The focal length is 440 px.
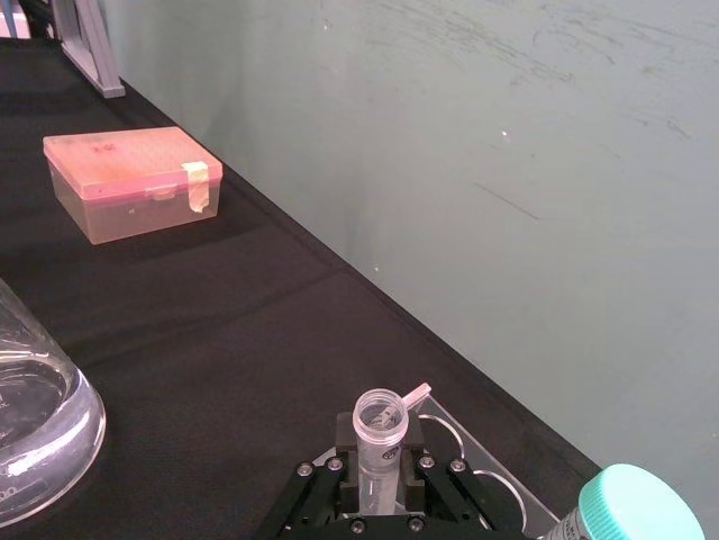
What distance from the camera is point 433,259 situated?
796 millimetres

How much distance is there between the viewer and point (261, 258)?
1.276ft

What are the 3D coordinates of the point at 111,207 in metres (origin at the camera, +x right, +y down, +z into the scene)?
(-0.189, -0.049, 0.338)

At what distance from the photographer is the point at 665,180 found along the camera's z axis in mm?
516

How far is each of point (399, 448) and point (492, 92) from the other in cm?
60.1

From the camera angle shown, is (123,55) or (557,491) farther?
(123,55)

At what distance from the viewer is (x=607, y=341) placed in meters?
0.627

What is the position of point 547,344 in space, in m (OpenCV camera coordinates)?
(0.299, 0.116, 0.694)

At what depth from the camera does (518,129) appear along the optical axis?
61.7 centimetres

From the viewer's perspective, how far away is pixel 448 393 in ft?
1.082

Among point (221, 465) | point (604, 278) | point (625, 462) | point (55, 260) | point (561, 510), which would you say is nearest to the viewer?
point (221, 465)

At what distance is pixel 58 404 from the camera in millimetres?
198

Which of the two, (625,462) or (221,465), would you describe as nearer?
(221,465)

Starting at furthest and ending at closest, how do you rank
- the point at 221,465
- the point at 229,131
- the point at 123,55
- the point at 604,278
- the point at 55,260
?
the point at 123,55 > the point at 229,131 > the point at 604,278 > the point at 55,260 > the point at 221,465

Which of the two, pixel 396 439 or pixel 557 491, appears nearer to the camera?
pixel 396 439

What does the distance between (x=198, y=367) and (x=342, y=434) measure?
7.02 inches

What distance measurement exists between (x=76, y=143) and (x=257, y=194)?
0.164m

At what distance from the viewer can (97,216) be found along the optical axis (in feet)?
1.100

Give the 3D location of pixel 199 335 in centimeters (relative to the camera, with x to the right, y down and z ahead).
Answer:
(-11.1, 4.6, 31.1)

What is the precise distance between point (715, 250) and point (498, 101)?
32.5 cm

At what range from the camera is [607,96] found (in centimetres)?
53.0

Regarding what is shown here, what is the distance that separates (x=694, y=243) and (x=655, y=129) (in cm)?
14.1

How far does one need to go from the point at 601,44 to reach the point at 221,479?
59.5cm
